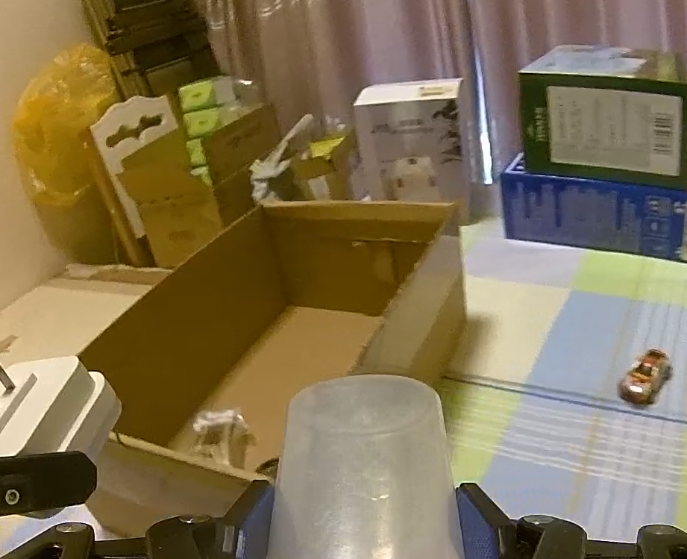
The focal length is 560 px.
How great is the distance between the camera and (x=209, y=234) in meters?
1.372

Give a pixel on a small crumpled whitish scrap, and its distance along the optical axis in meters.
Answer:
(221, 428), 0.438 meters

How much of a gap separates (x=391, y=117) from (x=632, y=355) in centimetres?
41.5

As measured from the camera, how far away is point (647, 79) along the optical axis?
50.8 cm

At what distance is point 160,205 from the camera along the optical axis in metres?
1.379

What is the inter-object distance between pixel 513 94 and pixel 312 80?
693 mm

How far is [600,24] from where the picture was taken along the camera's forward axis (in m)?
1.357

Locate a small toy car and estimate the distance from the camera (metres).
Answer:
(646, 373), 0.413 metres

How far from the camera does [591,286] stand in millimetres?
570

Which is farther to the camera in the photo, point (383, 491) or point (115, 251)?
point (115, 251)

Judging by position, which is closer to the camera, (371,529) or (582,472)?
(371,529)

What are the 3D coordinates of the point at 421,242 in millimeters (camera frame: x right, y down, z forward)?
(73, -35, 522)

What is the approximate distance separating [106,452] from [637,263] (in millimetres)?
582

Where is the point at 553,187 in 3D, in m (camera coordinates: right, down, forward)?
(0.247, -0.115, 0.627)

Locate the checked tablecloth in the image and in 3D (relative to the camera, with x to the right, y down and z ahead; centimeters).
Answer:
(590,330), at (24.0, 4.5, 50.5)

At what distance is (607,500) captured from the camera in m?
0.334

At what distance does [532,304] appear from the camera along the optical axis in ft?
1.839

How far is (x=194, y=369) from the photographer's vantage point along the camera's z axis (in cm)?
49.9

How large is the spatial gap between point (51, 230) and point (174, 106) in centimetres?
56.1

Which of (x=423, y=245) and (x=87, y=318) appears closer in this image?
(x=423, y=245)
